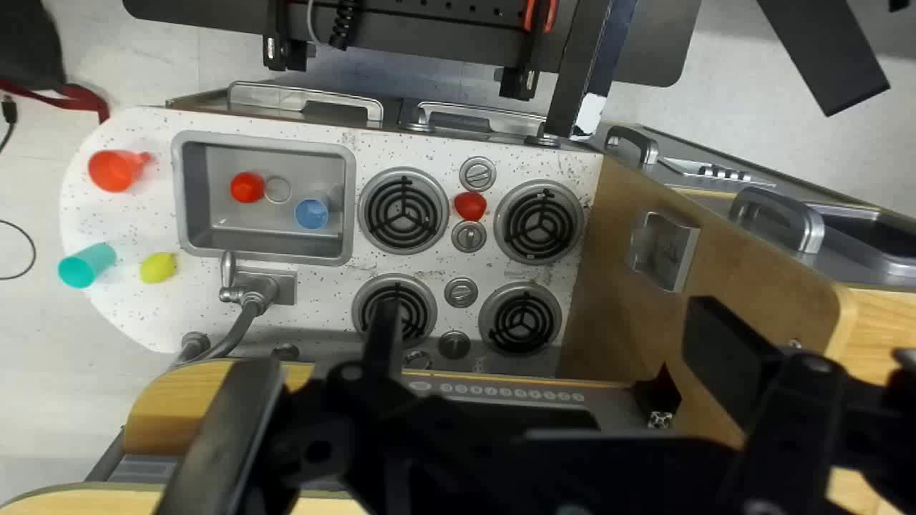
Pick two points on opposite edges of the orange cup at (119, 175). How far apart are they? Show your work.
Actual size ≈ 5.4 cm
Edges: (119, 150), (119, 192)
Size in pixels = 192 − 150 = 42 px
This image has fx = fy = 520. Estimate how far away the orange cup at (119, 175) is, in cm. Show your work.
Distance from the camera = focal length × actual size ÷ size in pixels = 520 × 5.4 ÷ 42 = 66.9 cm
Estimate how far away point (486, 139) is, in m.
0.747
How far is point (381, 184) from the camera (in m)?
0.732
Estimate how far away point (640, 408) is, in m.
0.552
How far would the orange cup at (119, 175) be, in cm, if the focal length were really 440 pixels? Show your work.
Distance from the camera = focal length × actual size ÷ size in pixels = 440 × 5.4 ÷ 42 = 56.6 cm
